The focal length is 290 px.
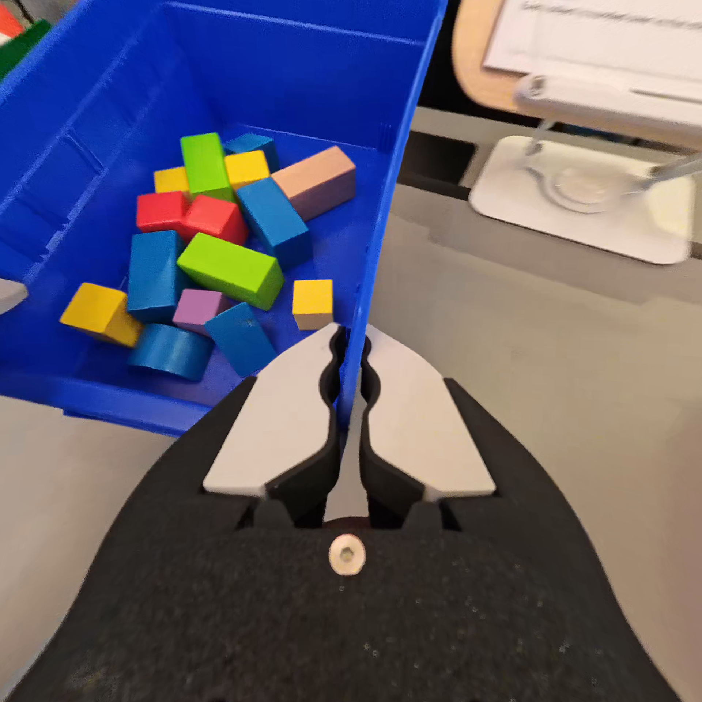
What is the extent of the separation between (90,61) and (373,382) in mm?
256

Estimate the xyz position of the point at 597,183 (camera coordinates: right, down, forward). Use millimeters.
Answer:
(291, -198, 347)

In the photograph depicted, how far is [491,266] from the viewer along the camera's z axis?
31.6 cm

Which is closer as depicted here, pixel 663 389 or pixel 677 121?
pixel 677 121

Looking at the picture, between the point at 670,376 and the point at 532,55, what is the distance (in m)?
0.283

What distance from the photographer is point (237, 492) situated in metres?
0.062

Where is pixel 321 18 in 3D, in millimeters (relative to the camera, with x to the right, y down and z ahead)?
(-20, -230, 204)

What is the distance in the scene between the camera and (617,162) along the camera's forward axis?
1.210ft

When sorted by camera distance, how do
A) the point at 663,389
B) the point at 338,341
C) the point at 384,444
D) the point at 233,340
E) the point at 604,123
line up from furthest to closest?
the point at 663,389, the point at 604,123, the point at 233,340, the point at 338,341, the point at 384,444

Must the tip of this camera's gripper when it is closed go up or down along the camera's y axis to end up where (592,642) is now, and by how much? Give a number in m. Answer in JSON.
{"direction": "down", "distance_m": 0.050}

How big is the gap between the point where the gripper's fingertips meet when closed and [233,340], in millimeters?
85

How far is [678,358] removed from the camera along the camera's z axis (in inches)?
10.27

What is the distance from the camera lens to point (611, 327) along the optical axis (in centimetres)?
27.8

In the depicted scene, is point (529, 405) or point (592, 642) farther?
point (529, 405)

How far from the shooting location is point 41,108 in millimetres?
158

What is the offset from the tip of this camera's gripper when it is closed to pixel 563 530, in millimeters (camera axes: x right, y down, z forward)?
(42, 44, -87)

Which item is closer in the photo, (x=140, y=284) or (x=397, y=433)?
(x=397, y=433)

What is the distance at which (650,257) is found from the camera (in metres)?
0.305

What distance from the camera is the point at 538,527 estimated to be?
0.057 metres

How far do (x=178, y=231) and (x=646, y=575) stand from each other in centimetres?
39.8

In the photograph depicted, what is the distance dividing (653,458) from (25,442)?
1.699 ft

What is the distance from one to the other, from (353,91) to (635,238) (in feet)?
1.069

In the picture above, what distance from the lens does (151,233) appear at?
202mm

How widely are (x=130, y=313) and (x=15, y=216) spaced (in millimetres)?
68

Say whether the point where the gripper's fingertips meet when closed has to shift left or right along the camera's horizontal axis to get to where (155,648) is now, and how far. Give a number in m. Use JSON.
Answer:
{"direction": "left", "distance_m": 0.025}

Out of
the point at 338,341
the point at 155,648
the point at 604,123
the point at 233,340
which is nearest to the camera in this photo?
the point at 155,648

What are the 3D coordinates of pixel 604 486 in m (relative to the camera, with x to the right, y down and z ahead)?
(0.190, 0.102, 0.221)
